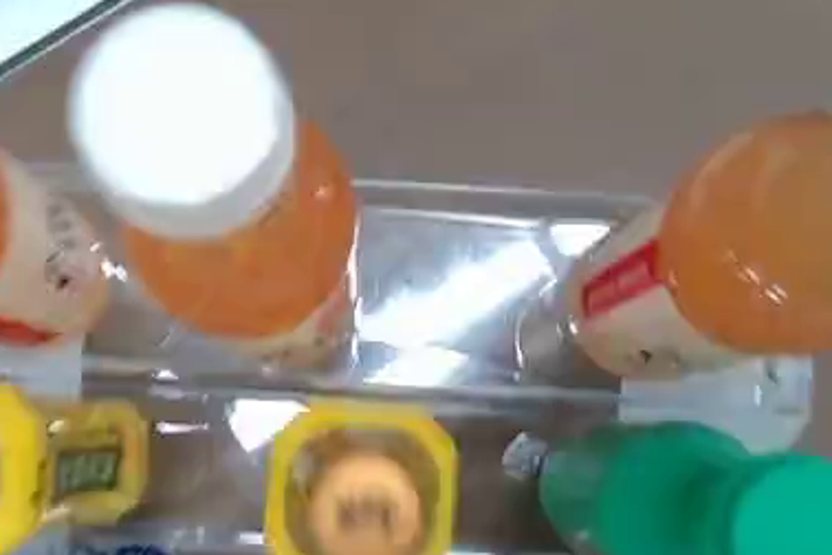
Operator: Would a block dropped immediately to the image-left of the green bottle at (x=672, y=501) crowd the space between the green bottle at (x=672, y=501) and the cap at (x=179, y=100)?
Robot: Yes.
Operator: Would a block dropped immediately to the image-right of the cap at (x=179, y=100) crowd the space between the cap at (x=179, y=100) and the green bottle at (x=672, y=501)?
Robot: Yes.
